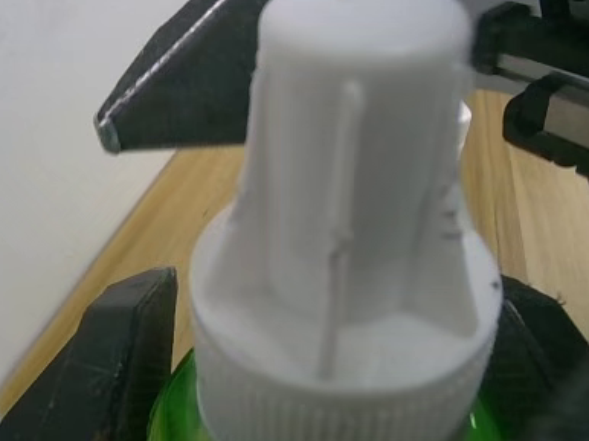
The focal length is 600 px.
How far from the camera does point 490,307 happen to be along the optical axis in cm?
6.0

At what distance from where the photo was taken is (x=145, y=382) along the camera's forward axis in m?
0.070

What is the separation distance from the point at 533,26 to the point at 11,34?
19.4 cm

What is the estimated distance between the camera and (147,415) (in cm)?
6.9

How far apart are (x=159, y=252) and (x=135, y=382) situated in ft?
0.951

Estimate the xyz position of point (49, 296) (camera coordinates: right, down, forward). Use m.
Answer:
(-0.126, 0.039, 0.302)

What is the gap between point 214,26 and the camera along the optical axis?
0.251 ft

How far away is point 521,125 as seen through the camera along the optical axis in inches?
5.06

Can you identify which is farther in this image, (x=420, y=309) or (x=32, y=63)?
(x=32, y=63)

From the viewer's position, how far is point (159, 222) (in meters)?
0.374

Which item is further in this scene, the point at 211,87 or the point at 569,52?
the point at 569,52

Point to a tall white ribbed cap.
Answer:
(356,217)

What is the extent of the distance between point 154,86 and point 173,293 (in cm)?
2.9

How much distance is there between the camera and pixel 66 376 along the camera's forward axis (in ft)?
0.214

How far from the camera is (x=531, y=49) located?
123 millimetres

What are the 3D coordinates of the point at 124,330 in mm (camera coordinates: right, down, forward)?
(-20, 13, 71)

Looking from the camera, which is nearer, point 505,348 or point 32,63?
point 505,348

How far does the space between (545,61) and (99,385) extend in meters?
0.103
